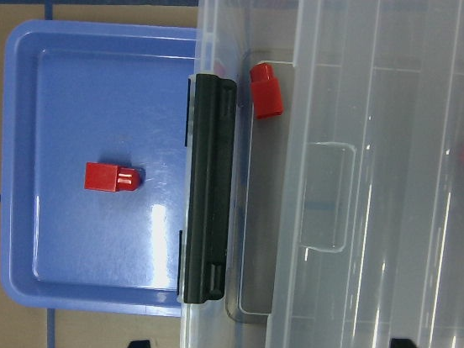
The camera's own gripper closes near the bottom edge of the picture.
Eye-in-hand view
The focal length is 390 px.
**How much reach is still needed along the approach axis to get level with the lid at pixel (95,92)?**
12.8 in.

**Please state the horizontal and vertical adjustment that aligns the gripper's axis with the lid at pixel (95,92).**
Go 7.5 in left and 6.2 in up.

